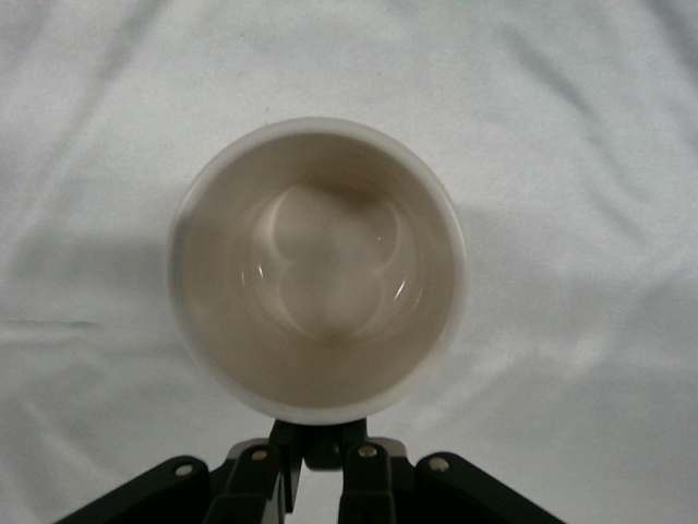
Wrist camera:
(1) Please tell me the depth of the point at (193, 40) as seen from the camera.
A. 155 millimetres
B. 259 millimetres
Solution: B
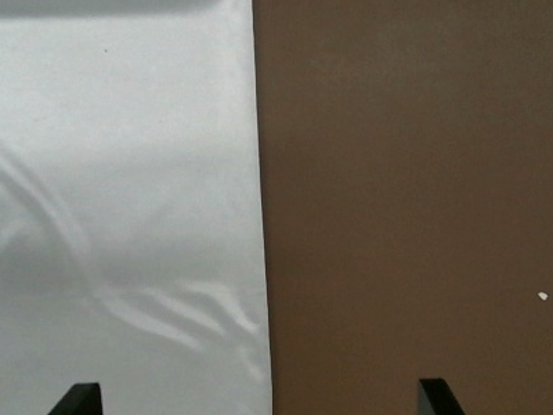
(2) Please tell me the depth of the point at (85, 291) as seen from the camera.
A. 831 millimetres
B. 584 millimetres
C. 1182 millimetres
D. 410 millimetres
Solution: B
